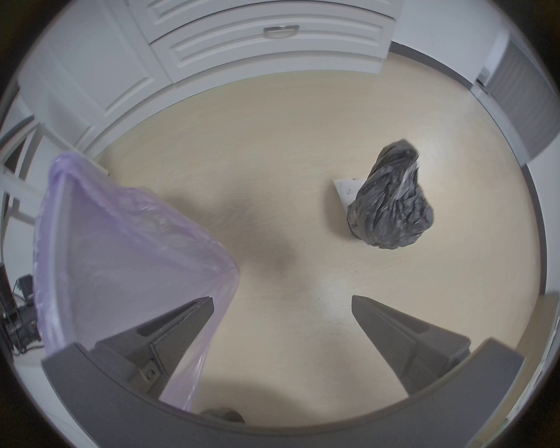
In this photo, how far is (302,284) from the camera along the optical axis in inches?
9.38

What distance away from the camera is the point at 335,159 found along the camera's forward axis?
0.955ft

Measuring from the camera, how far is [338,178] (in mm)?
280

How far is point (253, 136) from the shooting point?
32.5 centimetres

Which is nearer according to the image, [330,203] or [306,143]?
[330,203]

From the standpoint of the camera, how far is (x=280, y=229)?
0.27 meters

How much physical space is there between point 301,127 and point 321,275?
32.5cm

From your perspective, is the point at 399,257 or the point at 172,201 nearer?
the point at 399,257

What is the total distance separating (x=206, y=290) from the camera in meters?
0.24

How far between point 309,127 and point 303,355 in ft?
1.54

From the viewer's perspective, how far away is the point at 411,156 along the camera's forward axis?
102mm

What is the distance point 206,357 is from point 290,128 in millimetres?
520

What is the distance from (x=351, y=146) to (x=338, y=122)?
8.3cm

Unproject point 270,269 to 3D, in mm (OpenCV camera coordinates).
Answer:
(-16, 76, 249)

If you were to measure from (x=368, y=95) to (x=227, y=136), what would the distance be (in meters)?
0.46

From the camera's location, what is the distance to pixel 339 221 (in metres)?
0.26

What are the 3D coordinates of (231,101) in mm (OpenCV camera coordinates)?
(-152, -384, 379)

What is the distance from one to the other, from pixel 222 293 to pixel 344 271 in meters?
0.21

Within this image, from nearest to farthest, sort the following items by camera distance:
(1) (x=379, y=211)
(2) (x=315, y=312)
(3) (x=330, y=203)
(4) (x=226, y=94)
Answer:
(1) (x=379, y=211), (2) (x=315, y=312), (3) (x=330, y=203), (4) (x=226, y=94)

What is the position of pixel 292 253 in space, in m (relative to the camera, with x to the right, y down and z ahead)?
(0.020, 0.048, 0.253)

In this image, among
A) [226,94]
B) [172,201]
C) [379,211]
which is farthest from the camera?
[226,94]

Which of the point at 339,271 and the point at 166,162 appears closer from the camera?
the point at 339,271

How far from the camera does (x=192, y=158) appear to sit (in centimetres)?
32.8
